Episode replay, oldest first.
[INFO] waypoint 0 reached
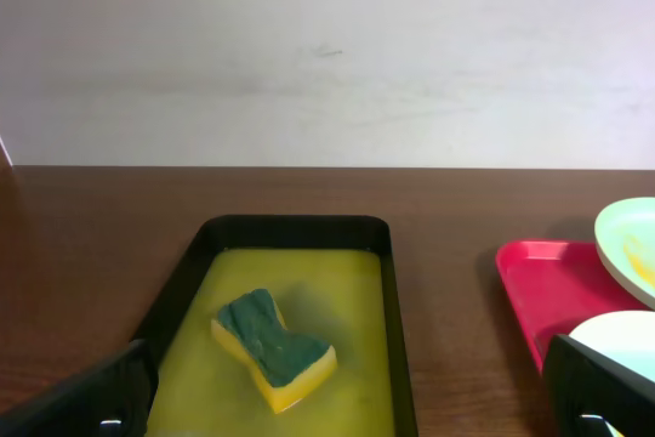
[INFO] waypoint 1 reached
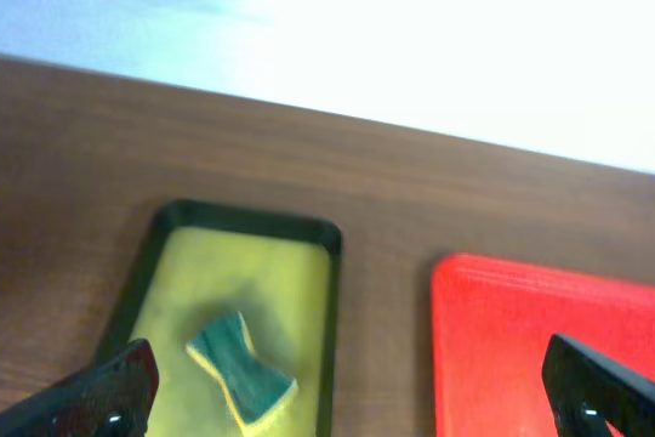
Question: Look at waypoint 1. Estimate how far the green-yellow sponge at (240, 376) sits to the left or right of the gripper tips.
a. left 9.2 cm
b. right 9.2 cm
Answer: a.

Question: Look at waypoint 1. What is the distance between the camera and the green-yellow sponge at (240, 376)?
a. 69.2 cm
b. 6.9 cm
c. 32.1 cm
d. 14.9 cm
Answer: c.

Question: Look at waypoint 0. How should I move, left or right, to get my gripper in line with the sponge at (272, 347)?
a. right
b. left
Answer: b.

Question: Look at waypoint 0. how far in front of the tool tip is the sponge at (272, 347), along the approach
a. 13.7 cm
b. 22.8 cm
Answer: a.

